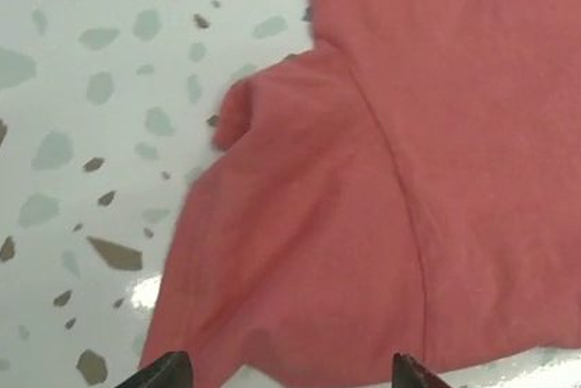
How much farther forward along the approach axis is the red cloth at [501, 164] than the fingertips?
19 cm
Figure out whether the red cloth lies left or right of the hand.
right
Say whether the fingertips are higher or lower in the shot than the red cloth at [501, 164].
lower
